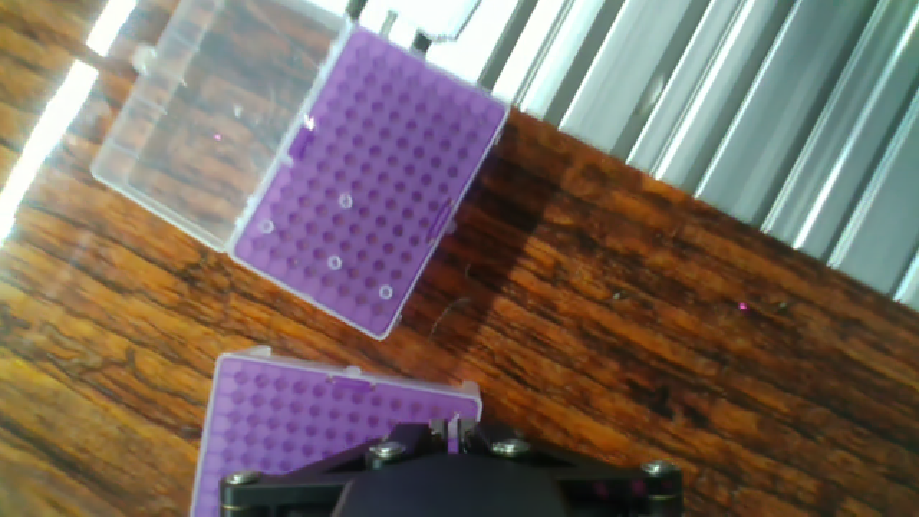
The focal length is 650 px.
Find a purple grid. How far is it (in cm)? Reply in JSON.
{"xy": [359, 203], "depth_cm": 29.7}
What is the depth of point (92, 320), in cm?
34.3
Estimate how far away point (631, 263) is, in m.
0.338
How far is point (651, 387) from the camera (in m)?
0.336
